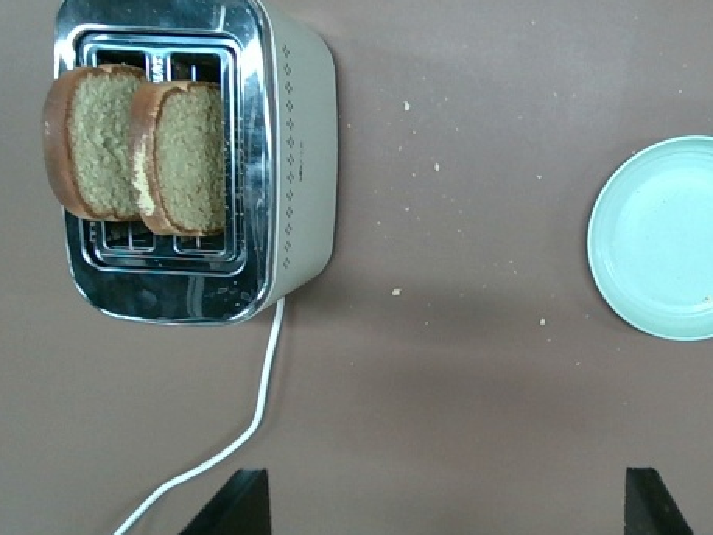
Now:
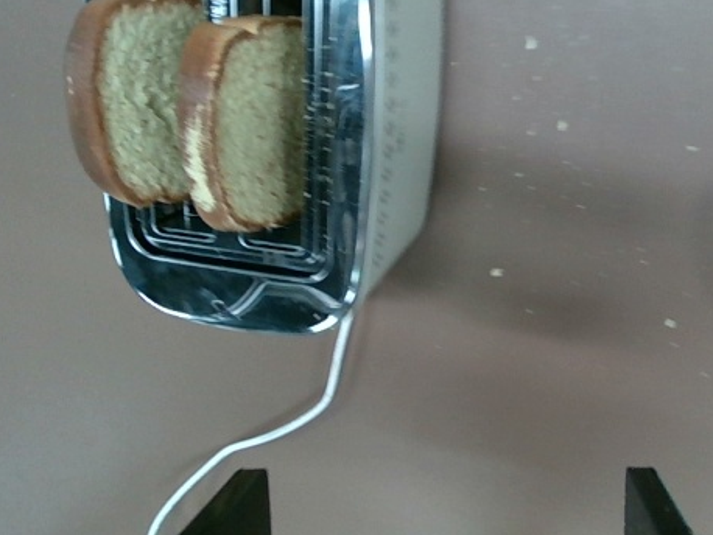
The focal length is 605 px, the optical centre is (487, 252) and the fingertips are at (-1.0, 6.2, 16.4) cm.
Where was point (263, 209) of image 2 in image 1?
[193, 219]
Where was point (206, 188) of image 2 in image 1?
[148, 196]
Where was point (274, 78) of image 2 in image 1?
[200, 124]
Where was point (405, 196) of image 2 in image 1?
[309, 221]
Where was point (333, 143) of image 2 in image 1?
[245, 167]
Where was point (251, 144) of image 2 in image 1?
[183, 168]
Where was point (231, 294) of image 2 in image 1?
[167, 293]
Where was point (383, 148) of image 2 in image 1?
[285, 173]
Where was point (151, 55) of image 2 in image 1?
[107, 109]
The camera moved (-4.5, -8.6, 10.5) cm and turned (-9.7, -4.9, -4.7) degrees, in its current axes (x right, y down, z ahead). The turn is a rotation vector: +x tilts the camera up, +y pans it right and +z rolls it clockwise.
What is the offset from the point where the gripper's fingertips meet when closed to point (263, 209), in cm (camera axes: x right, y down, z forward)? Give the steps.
Match in image 1: (193, 219)
Lens distortion: small
Without the rotation = (193, 219) rotated by (9.7, 4.9, 4.7) degrees = (256, 96)
Disparity in y = 96 - 209 = -113 px
Pixels from centre = 96 - 252 = -156 px
Depth = (focal length * move down - pixels from centre * move ahead) / disparity = (605 * (-8.6) - (-156) * 10.5) / (-113) = (-5203 - (-1638)) / (-113) = -3565 / (-113) = 31.5 cm
Right of the camera = (x - centre x) * depth / focal length = (263 - 487) * 31.5 / 605 = -11.7 cm
Down from the camera = (y - centre y) * depth / focal length = (209 - 252) * 31.5 / 605 = -2.2 cm
Offset = (right, down, depth) - fingertips = (-11.7, -2.2, 31.5) - (-1.0, 6.2, 16.4) = (-10.7, -8.4, 15.1) cm
Would the fingertips close on that exact spot? no
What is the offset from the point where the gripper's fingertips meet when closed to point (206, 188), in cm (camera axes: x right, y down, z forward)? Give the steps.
Match in image 1: (148, 196)
Lens distortion: small
Without the rotation = (148, 196) rotated by (9.7, 4.9, 4.7) degrees = (213, 69)
Disparity in y = 69 - 188 = -119 px
Pixels from centre = 69 - 252 = -183 px
Depth = (focal length * move down - pixels from centre * move ahead) / disparity = (605 * (-8.6) - (-183) * 10.5) / (-119) = (-5203 - (-1921.5)) / (-119) = -3281.5 / (-119) = 27.6 cm
Right of the camera = (x - centre x) * depth / focal length = (206 - 487) * 27.6 / 605 = -12.8 cm
Down from the camera = (y - centre y) * depth / focal length = (188 - 252) * 27.6 / 605 = -2.9 cm
Offset = (right, down, depth) - fingertips = (-12.8, -2.9, 27.6) - (-1.0, 6.2, 16.4) = (-11.8, -9.1, 11.2) cm
Would the fingertips close on that exact spot? no
